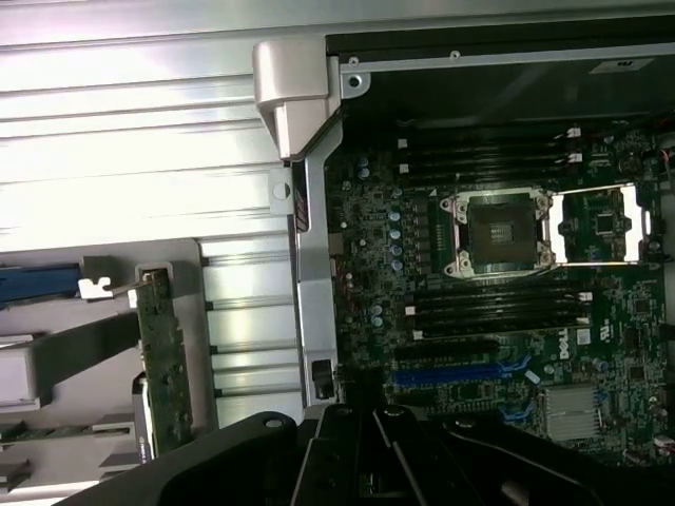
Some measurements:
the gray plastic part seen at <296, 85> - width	1.6 inches.
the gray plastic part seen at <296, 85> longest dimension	2.3 inches.
